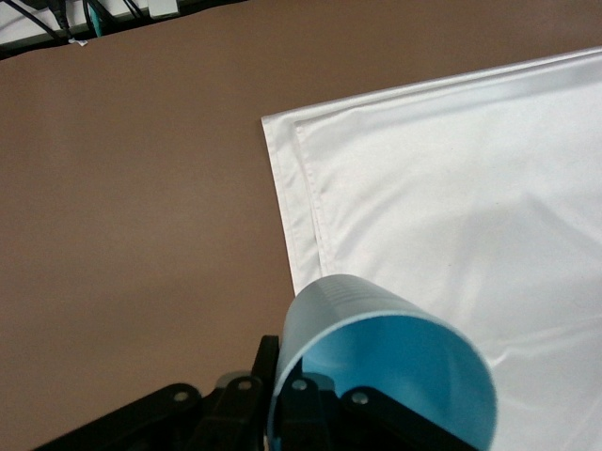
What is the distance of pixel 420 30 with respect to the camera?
46.9 centimetres

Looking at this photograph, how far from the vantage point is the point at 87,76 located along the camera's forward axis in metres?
0.495

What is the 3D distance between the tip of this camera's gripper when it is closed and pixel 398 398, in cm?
6.8

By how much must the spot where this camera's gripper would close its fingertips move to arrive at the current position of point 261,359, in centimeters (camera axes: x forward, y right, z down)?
(-2.6, -0.6, -1.3)

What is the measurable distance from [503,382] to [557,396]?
0.248ft

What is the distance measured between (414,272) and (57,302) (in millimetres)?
509

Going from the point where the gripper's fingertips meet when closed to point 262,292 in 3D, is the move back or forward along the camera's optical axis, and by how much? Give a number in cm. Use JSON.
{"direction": "forward", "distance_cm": 34.3}

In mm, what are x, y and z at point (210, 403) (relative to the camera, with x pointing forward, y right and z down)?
(114, -29, 55)

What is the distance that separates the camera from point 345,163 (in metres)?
0.484

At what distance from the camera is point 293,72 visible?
481 millimetres

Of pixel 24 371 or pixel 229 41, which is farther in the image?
pixel 24 371

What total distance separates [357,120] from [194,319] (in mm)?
355

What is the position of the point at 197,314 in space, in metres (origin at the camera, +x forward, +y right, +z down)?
(0.515, -0.151, 0.120)

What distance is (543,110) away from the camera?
0.467 m

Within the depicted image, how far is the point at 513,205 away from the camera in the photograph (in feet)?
1.577

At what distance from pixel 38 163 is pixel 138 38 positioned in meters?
0.225

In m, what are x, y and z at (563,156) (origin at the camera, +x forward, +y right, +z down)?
(0.472, 0.340, -0.096)

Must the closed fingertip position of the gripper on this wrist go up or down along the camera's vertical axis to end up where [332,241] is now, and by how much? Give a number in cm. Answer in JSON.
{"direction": "up", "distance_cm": 4.6}

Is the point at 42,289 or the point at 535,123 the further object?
the point at 42,289

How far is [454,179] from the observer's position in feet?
1.577

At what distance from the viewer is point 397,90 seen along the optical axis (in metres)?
0.473

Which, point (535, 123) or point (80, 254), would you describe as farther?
point (80, 254)

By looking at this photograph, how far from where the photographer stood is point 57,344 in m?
0.528

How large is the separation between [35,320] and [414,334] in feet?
1.861

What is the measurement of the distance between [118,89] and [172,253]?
235 millimetres
